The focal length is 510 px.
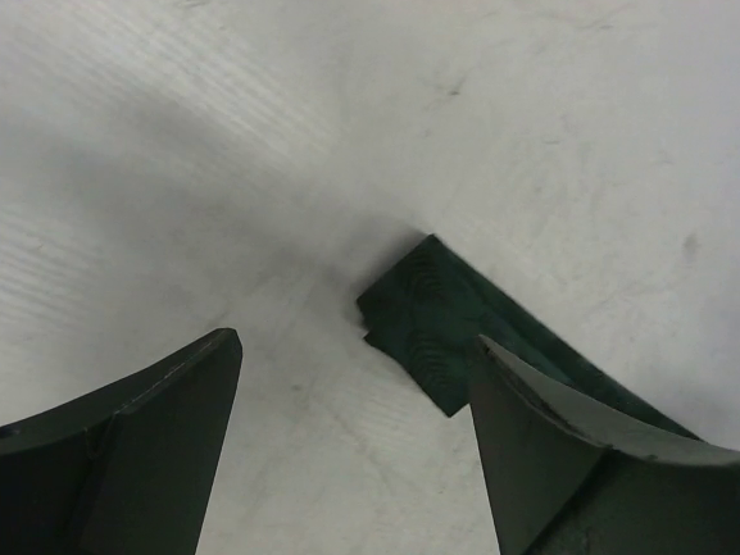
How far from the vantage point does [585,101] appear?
245 mm

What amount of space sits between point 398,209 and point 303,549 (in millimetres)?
174

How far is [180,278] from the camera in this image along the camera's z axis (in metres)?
0.19

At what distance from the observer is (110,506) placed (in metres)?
0.08

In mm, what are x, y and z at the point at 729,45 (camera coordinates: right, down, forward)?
(195, -126, 274)

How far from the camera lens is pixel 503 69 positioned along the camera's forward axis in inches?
8.76

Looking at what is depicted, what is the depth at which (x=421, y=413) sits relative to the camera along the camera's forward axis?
0.840 feet

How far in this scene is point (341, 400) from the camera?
0.23 metres

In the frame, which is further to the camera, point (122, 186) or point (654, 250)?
point (654, 250)

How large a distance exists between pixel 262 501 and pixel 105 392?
0.16m

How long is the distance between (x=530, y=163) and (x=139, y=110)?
17.1 centimetres

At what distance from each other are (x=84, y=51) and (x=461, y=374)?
0.641 ft

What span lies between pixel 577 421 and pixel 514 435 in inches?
0.80

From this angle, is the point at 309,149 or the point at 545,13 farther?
the point at 545,13

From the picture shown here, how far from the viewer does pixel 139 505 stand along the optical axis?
0.286 ft

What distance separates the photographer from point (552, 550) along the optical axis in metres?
0.08

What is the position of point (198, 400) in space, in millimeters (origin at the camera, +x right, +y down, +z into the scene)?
(-40, 28, 115)

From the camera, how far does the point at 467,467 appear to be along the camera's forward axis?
279 millimetres

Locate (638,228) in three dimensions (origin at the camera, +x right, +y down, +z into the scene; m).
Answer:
(0.151, -0.027, 0.284)

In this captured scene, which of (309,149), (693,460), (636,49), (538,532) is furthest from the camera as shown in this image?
(636,49)

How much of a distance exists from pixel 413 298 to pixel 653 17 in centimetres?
18.4

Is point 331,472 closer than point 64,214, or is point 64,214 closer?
point 64,214

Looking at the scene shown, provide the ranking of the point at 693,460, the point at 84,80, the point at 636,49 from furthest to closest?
the point at 636,49 > the point at 84,80 > the point at 693,460
